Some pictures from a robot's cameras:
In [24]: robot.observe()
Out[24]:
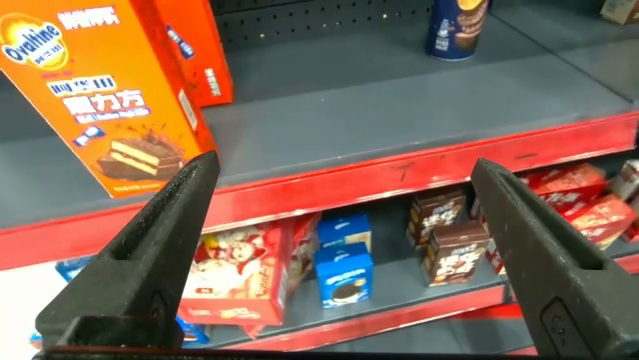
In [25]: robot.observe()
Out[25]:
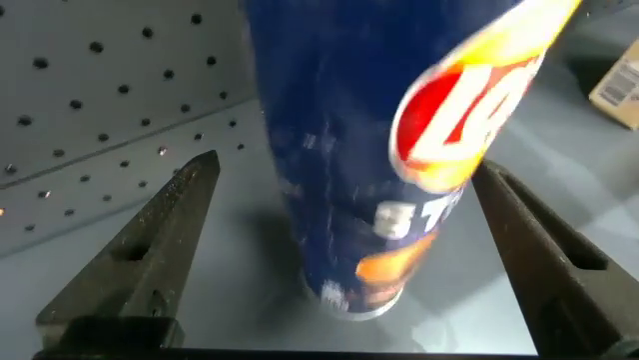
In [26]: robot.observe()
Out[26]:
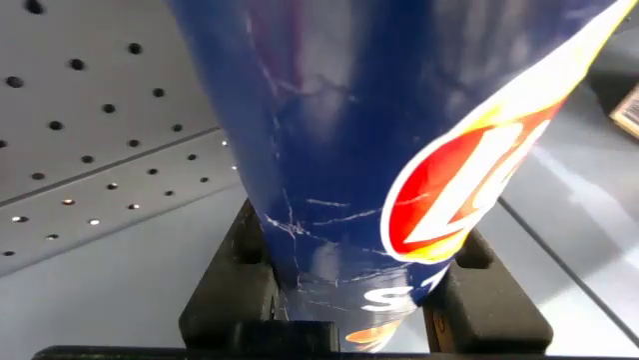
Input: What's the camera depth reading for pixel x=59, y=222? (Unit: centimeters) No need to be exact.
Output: About 19 cm
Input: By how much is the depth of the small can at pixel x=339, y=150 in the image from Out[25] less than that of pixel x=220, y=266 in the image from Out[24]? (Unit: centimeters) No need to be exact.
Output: 38 cm
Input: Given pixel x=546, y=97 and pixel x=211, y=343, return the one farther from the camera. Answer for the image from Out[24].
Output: Pixel x=211, y=343
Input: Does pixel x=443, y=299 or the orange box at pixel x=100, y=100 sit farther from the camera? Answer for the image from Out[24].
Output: Pixel x=443, y=299
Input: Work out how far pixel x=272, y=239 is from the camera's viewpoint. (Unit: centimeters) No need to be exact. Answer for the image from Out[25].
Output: About 23 cm
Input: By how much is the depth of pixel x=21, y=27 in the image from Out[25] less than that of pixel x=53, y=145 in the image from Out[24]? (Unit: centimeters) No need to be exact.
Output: 24 cm
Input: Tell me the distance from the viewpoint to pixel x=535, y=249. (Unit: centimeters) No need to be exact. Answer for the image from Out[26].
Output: About 22 cm
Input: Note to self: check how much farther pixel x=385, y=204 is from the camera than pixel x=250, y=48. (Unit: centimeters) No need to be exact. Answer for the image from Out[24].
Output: About 30 cm
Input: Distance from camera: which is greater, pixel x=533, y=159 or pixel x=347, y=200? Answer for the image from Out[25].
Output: Pixel x=533, y=159
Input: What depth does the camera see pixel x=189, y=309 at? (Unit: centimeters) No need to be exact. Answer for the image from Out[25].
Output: About 20 cm
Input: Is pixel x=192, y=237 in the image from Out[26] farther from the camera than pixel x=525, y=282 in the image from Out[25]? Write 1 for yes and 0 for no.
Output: 1
